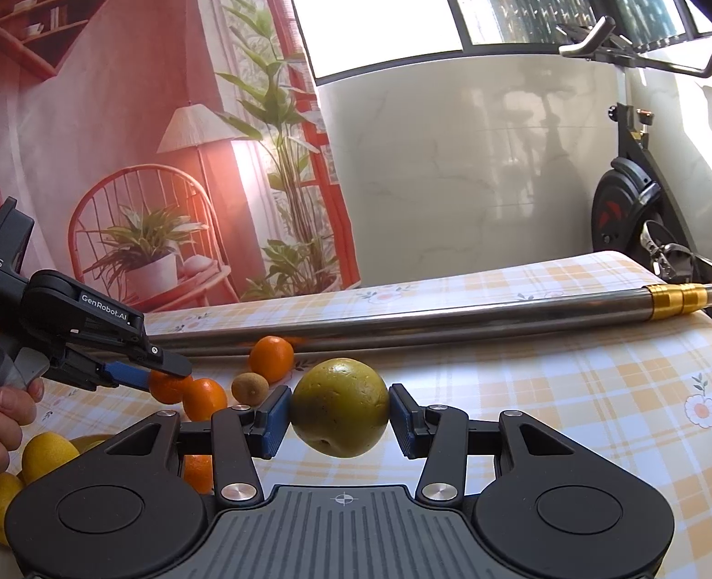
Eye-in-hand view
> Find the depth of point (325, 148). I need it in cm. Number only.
111.6
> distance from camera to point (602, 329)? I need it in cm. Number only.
22.0
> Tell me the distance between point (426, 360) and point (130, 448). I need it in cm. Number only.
21.6
